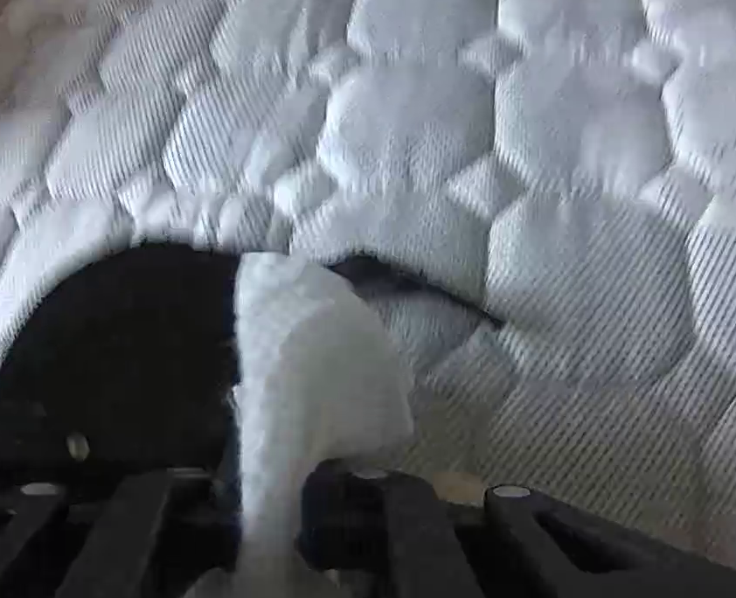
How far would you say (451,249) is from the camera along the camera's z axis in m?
0.22

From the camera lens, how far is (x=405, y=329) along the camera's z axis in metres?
0.21

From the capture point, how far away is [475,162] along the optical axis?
0.764ft

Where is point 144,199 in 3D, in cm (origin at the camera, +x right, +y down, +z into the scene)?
(-9.3, -4.2, 26.0)

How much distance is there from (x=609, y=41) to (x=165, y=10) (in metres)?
0.24

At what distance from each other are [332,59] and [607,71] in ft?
0.39

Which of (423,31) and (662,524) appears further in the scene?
(423,31)

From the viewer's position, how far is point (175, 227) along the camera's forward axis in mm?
248

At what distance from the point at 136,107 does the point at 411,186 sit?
14.9 cm

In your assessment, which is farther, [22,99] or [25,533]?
[22,99]

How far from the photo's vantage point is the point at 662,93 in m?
0.23

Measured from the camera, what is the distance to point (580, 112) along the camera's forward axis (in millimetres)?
233

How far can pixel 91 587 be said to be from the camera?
0.198 ft

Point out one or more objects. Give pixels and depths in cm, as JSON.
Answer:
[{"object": "quilted mattress", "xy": [614, 96], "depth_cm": 23.4}]

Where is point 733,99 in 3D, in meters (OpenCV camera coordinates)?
(0.148, -0.077, 0.220)

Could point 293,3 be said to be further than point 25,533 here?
Yes

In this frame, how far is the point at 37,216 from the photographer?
0.898 ft

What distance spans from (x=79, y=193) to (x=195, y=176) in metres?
0.06
